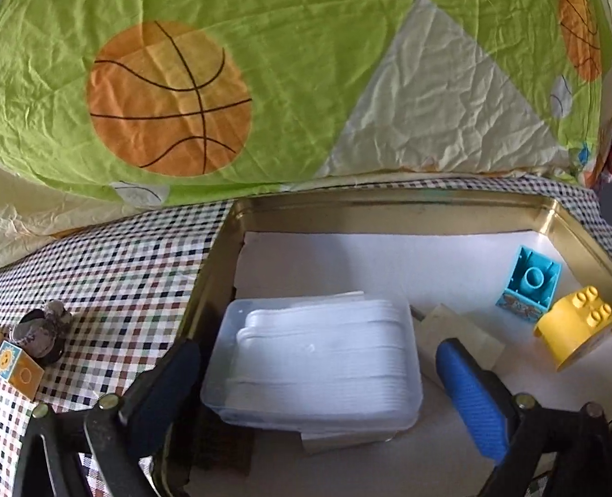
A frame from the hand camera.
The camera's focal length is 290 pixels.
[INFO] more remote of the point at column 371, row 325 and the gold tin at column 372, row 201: The gold tin at column 372, row 201
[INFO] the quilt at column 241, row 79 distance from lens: 20.7 centimetres
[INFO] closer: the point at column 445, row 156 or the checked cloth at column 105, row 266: The checked cloth at column 105, row 266
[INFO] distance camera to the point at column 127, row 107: 19.6 centimetres
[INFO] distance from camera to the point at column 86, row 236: 28.8 centimetres
